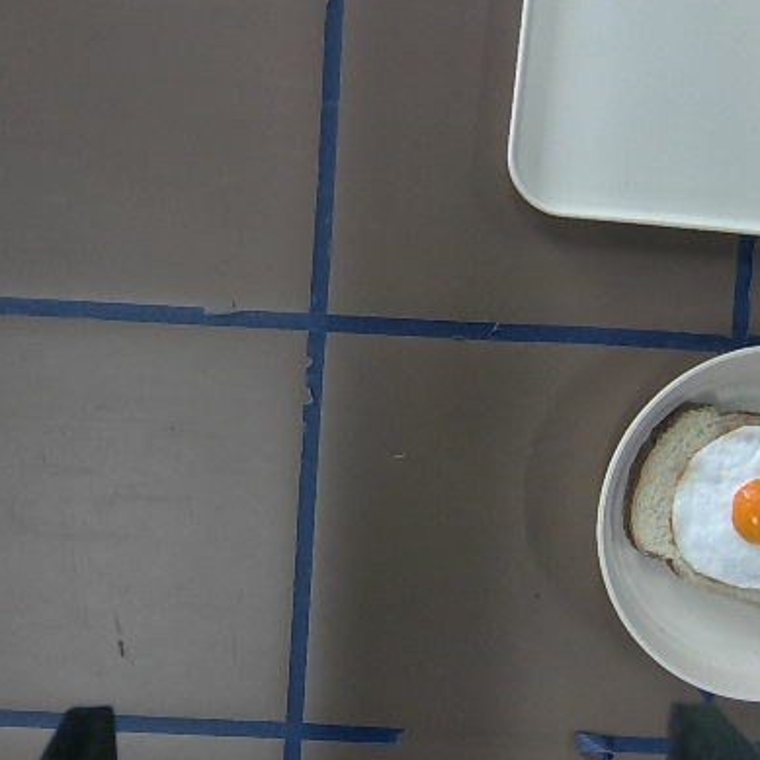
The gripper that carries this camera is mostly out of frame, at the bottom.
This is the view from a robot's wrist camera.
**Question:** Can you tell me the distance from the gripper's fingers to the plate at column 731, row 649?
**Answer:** 434 millimeters.

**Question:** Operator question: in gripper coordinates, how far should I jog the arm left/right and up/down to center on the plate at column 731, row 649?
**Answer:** 228 millimeters to the right, 122 millimeters down.

